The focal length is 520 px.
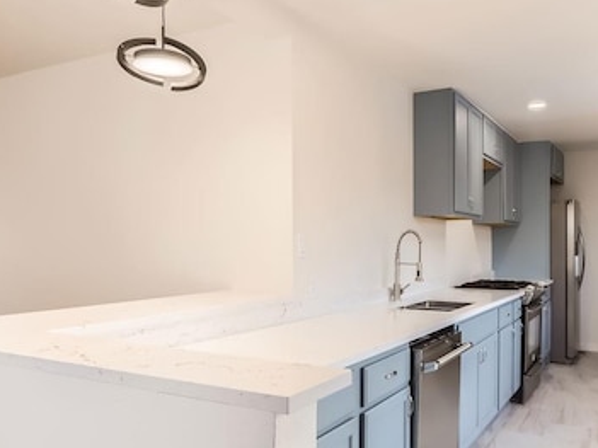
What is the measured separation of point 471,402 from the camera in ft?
9.15

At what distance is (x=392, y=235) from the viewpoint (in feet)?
11.0

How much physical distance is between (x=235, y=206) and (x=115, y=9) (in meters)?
1.02

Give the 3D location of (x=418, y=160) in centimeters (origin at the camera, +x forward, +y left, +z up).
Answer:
(360, -85, 44)

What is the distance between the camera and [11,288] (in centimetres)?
366

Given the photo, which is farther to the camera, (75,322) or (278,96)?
(278,96)

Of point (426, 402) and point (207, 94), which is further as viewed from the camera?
point (207, 94)

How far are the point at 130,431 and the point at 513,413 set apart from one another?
130 inches

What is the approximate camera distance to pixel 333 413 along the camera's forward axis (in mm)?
1620

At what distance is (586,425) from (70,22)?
3.86 meters

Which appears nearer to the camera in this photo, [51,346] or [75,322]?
[51,346]

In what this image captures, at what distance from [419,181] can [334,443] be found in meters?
2.32

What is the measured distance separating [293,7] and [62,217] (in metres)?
1.97

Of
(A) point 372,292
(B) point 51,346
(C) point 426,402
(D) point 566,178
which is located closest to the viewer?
(B) point 51,346

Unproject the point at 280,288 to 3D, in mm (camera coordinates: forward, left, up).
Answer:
(2525, 75, -312)

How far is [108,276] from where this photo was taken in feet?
10.4

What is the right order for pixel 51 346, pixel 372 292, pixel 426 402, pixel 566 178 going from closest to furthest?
pixel 51 346 < pixel 426 402 < pixel 372 292 < pixel 566 178

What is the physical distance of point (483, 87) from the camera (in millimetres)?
3451

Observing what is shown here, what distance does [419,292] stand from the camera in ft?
11.9

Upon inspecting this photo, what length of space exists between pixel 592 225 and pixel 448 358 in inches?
170

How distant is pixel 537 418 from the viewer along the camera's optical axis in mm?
3458

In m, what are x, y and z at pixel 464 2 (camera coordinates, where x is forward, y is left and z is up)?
(2.24, -0.73, 0.97)

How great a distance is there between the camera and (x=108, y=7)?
8.23 feet
